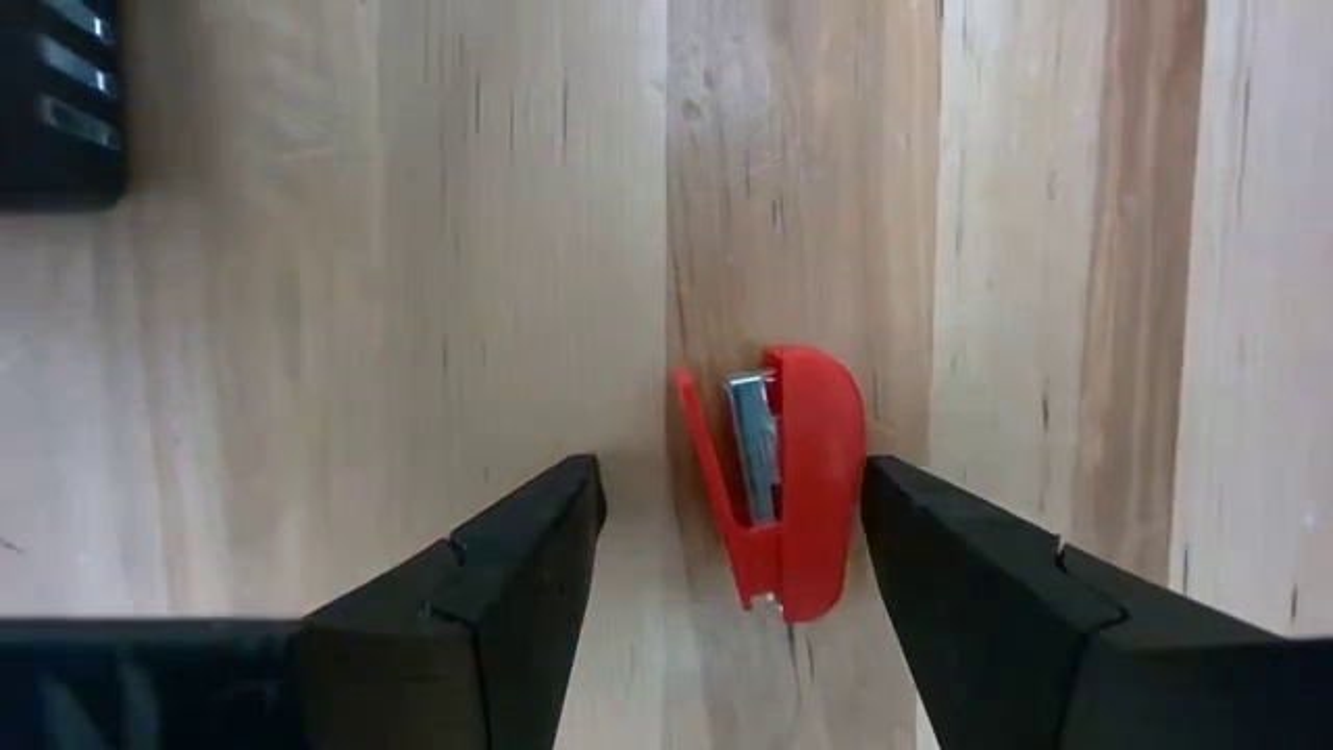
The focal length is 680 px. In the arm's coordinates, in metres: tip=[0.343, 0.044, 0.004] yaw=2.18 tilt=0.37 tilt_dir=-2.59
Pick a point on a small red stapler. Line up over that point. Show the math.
Small red stapler: at (790, 484)
Where the gripper would land: (733, 499)
Gap right in the image ≈ 0.007 m
Gap up in the image ≈ 0.003 m
Image right, in the arm's axes = (cos(yaw), sin(yaw)) = (cos(2.18), sin(2.18)) = (-0.572, 0.820)
Image up, in the arm's axes = (-sin(yaw), cos(yaw)) = (-0.820, -0.572)
Move = gap right · image right + gap up · image up = 0.007 · (-0.572, 0.820) + 0.003 · (-0.820, -0.572) = (-0.006, 0.004) m
Target = tip + move = (0.343, 0.044) + (-0.006, 0.004) = (0.337, 0.048) m
Length of the move = √((-0.006)² + 0.004²) = 0.007 m
Lined up already (within 0.02 m)? 0.007 < 0.02, so yes
